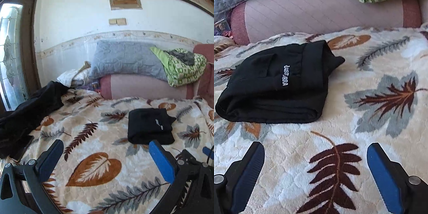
Q: Is point [266, 167] further away from the camera than the folded black pants at [278, 90]? Yes or no?
A: No
Q: What is the depth value of point [344, 92]?
A: Approximately 0.286 m
Q: Point [307, 107] — depth?
A: Approximately 0.235 m
Q: Is it point [367, 103] or point [280, 2] that's closer to the camera?
A: Point [367, 103]
Q: How far away from the viewer does point [407, 162] sit?
A: Approximately 0.170 m
